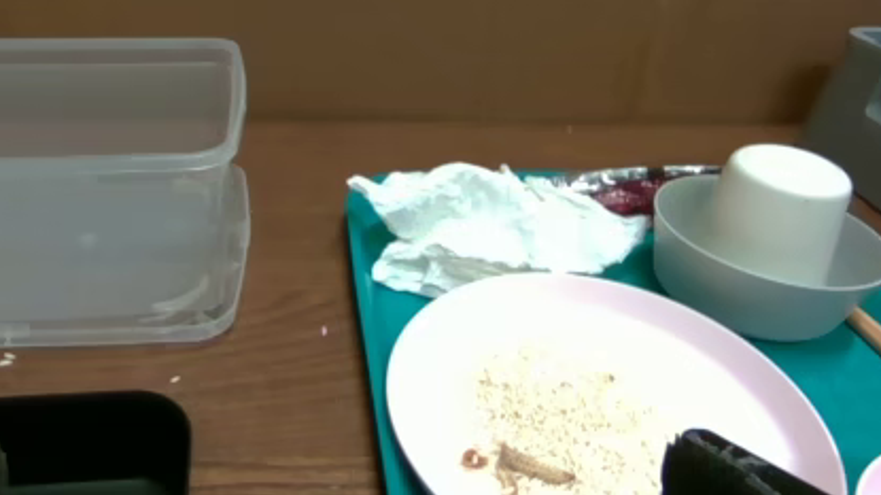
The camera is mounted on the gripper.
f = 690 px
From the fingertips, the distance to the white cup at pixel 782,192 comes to 336 mm.
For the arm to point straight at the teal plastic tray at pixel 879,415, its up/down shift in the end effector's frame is 155 mm down.
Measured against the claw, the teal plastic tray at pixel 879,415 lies right.
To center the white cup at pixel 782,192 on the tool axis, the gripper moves 223 mm right and 70 mm down.
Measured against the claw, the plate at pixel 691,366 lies right.
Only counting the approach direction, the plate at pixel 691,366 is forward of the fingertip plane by 197 mm.
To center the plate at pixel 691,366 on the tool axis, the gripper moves 172 mm right and 142 mm down.
